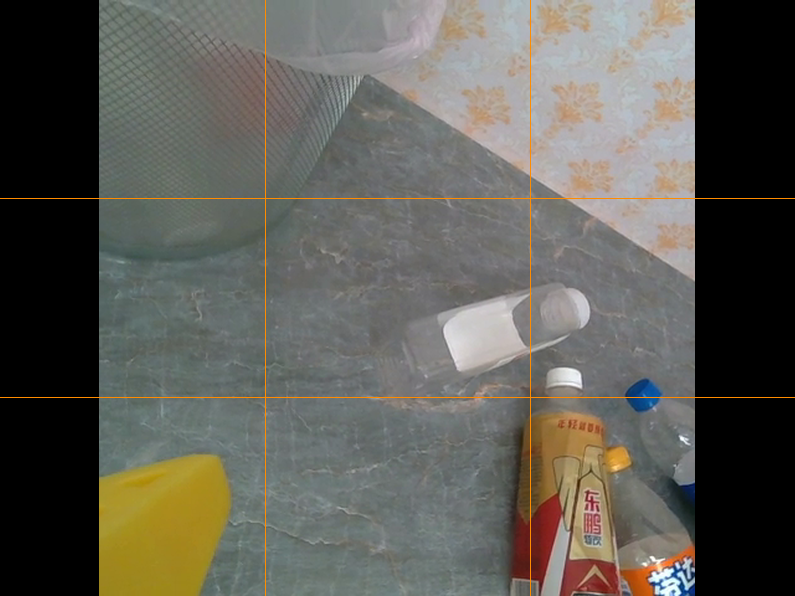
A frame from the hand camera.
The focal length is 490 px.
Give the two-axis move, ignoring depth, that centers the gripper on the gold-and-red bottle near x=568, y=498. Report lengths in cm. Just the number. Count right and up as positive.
[7.1, -20.5]
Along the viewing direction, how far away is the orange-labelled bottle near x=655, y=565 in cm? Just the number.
36.1
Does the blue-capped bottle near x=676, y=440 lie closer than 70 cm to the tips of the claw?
Yes.
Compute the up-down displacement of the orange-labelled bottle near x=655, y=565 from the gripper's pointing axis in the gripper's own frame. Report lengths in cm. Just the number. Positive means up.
-26.4
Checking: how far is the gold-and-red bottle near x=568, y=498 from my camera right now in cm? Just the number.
34.5
